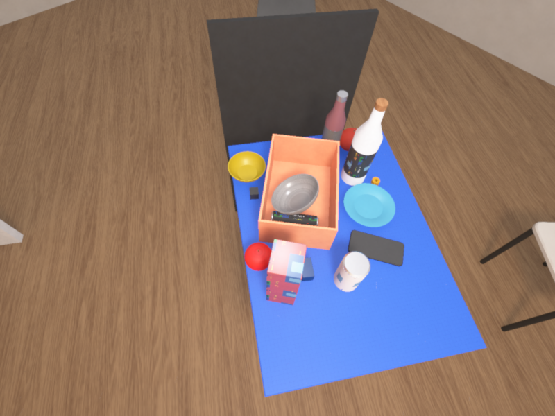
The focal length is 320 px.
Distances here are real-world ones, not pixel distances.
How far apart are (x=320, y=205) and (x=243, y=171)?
269 mm

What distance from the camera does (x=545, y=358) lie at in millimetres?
1636

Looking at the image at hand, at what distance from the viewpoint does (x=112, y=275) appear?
5.813ft

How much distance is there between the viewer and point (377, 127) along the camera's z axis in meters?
0.82

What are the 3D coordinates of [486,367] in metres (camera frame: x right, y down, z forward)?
(1.055, 0.803, 1.606)

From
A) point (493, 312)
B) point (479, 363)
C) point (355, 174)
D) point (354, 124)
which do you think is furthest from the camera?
point (354, 124)

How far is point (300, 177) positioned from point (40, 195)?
6.263ft

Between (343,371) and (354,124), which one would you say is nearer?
(343,371)

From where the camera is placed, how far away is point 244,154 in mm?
1025

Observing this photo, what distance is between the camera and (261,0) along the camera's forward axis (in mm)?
2442

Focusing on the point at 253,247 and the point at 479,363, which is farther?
the point at 479,363

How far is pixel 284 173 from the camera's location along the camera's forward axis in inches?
40.30

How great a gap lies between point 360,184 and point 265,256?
15.76 inches

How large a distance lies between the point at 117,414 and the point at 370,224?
1.43 meters

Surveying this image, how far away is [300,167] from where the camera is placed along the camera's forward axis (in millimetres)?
1039

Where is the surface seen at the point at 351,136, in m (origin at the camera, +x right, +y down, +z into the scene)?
(0.238, -0.229, 1.027)

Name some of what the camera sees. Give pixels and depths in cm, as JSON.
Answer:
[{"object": "bowl", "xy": [295, 194], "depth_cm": 93.7}, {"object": "can", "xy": [352, 271], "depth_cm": 73.9}, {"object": "box", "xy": [285, 271], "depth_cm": 63.6}, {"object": "bottle", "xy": [364, 146], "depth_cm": 86.0}]

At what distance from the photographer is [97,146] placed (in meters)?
2.24
